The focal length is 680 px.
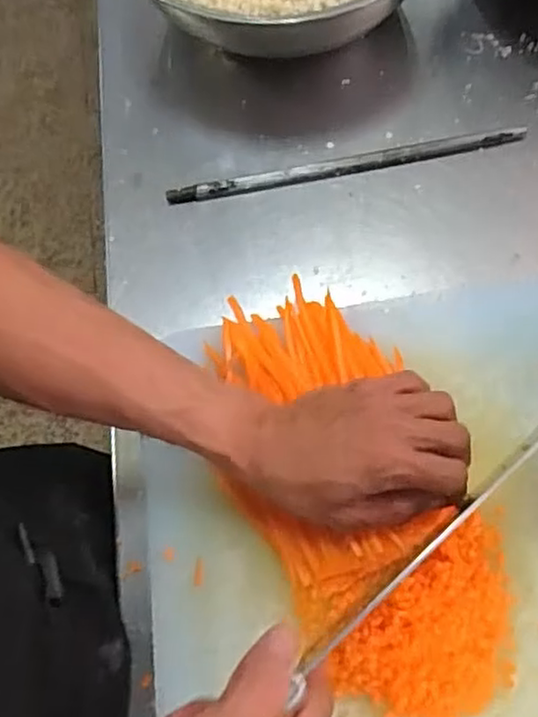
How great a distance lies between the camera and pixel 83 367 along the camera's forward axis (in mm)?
400

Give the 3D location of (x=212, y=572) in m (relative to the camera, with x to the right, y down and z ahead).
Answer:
(-0.036, 0.138, 0.467)

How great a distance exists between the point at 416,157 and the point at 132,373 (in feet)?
1.100

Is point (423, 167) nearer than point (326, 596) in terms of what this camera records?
No

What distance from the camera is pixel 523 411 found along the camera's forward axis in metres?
0.473

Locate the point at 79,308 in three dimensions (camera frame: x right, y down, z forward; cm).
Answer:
(-11.1, -3.1, 40.5)

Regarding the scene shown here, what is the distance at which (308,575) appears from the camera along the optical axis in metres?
0.450

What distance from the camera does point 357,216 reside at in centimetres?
58.4

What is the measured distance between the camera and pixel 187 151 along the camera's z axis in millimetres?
624

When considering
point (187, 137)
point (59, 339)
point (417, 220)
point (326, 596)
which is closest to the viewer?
point (59, 339)

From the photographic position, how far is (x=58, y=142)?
1856 mm

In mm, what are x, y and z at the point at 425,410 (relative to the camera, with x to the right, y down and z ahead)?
(98, 31, 425)

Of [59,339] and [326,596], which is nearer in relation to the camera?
[59,339]

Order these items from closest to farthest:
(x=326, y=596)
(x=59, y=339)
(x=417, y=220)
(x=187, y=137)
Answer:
(x=59, y=339), (x=326, y=596), (x=417, y=220), (x=187, y=137)

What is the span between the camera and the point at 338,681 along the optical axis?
0.431 metres

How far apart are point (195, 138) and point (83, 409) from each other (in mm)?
326

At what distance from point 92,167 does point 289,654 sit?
1.693 metres

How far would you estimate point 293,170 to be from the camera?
592 mm

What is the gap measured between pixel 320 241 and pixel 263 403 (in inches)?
7.81

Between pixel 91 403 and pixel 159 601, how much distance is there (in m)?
0.143

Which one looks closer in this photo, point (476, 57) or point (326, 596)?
point (326, 596)

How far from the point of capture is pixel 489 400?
1.582 feet

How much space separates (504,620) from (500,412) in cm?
13.3
